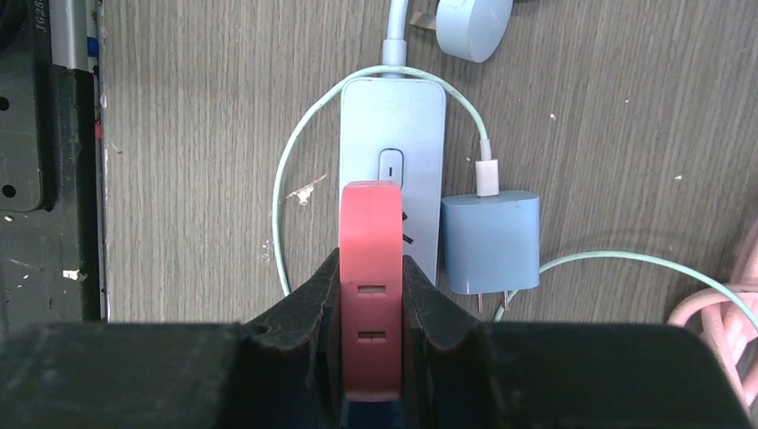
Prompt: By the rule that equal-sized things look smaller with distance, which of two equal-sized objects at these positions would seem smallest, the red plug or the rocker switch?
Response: the rocker switch

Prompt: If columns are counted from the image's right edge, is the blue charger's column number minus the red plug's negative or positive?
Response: negative

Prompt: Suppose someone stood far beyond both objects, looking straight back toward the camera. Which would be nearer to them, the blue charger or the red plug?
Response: the blue charger

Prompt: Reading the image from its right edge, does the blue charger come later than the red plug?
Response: no

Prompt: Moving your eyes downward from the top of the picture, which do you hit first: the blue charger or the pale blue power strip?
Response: the pale blue power strip

